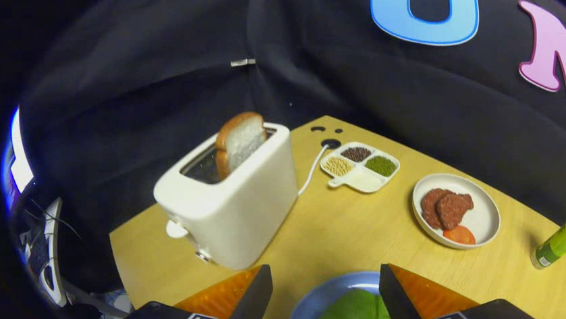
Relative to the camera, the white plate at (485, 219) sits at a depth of 283mm.
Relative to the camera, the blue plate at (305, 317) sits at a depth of 206mm.
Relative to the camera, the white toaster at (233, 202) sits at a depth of 236mm.
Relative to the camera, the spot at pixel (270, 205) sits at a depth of 312mm.
